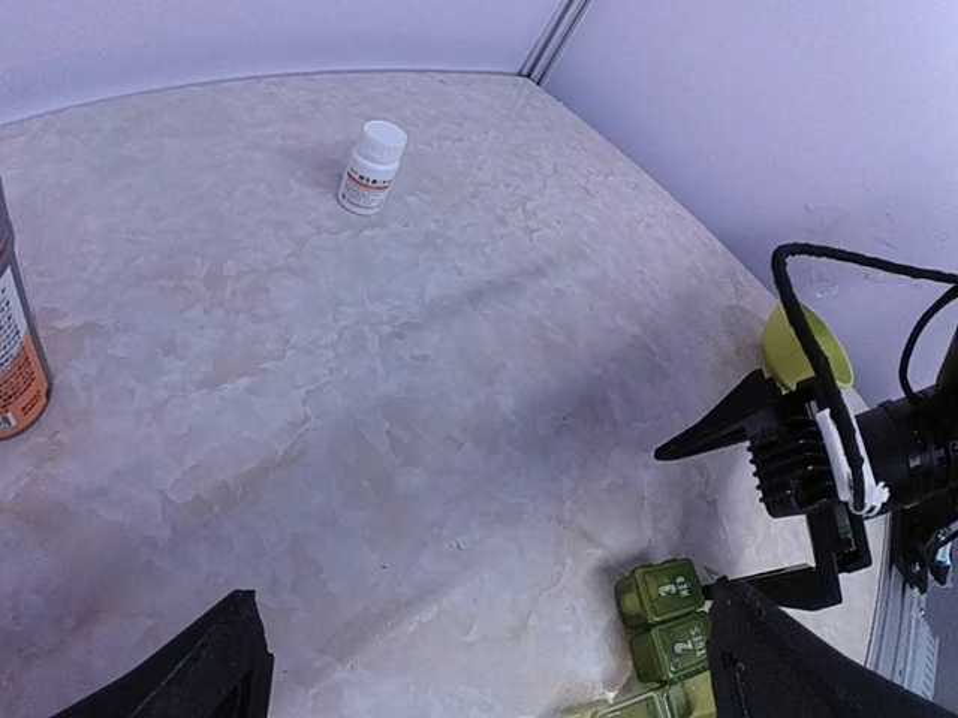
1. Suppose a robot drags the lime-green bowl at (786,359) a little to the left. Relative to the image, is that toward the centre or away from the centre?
Toward the centre.
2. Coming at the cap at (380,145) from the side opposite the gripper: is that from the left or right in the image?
Left.
